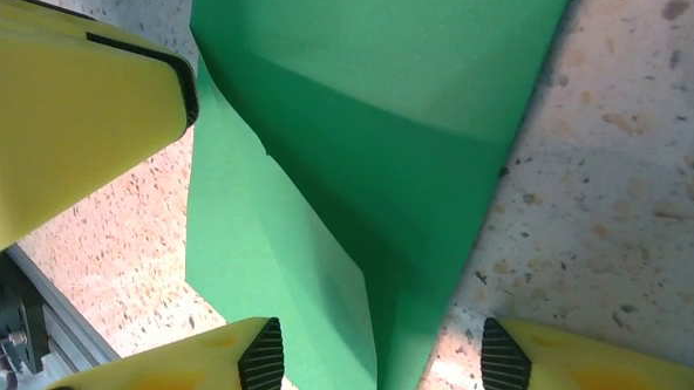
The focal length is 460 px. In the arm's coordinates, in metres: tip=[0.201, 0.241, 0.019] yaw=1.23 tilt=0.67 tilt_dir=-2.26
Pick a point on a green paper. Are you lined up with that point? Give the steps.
Green paper: at (375, 21)
Going straight down, the gripper lands at: (416, 312)
Error right in the picture ~ -0.010 m
Error up in the picture ~ 0.063 m
Picture right, in the arm's axes = (cos(yaw), sin(yaw)) = (cos(1.23), sin(1.23)) = (0.334, 0.942)
Picture up, in the arm's axes = (-sin(yaw), cos(yaw)) = (-0.942, 0.334)
Move = error right * picture right + error up * picture up = -0.010 * (0.334, 0.942) + 0.063 * (-0.942, 0.334) = (-0.063, 0.012) m
Goal = tip + move = (0.201, 0.241) + (-0.063, 0.012) = (0.138, 0.253) m
Distance to move = sqrt((-0.063)**2 + 0.012**2) = 0.064 m
Lined up (within 0.02 m)? 0.064 >= 0.02, so no
